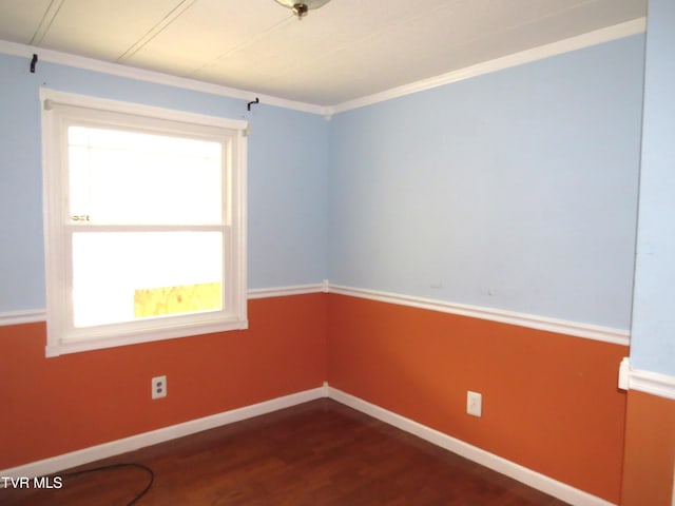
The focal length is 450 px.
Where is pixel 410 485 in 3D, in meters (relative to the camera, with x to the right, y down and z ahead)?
(0.40, 1.28, 2.47)

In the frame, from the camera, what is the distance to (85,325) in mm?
2678

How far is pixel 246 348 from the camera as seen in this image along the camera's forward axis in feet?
10.8

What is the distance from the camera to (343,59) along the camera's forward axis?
8.30 feet

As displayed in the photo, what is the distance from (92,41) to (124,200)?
90 centimetres

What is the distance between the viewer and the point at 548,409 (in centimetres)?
238

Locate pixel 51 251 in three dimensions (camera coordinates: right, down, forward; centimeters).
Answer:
(-159, -1, 250)

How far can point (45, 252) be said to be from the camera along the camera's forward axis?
2482 millimetres

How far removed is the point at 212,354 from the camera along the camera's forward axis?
3137 mm

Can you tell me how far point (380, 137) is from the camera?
128 inches

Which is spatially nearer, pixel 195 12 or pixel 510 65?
pixel 195 12

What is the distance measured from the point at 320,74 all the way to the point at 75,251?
181cm

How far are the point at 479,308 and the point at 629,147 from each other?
113cm

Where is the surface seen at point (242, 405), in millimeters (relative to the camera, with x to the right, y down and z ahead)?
(-696, 1112, 3283)

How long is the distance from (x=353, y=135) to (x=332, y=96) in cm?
33

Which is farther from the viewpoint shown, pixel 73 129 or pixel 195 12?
pixel 73 129

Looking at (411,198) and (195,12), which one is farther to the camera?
(411,198)

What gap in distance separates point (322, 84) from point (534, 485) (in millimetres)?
2720

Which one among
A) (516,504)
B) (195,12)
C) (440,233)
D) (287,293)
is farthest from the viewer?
(287,293)

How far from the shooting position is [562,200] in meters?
2.29

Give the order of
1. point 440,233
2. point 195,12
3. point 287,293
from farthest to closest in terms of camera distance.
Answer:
point 287,293 > point 440,233 > point 195,12

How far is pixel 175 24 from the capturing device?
207cm

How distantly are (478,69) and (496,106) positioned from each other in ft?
0.85
